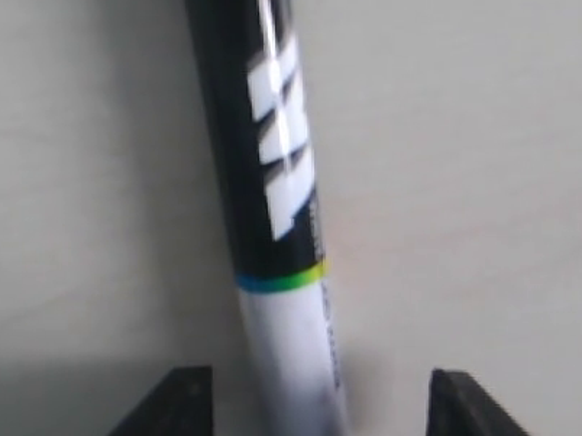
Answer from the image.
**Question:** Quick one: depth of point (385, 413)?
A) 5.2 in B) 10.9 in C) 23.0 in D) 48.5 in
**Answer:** A) 5.2 in

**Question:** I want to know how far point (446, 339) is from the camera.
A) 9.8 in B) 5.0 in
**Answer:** B) 5.0 in

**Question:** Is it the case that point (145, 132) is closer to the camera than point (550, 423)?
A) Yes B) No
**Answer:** A) Yes

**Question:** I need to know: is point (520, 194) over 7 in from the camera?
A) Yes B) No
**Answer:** B) No

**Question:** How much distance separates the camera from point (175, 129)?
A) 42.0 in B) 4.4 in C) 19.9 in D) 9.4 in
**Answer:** B) 4.4 in

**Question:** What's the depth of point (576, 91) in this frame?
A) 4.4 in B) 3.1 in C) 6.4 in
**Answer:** A) 4.4 in

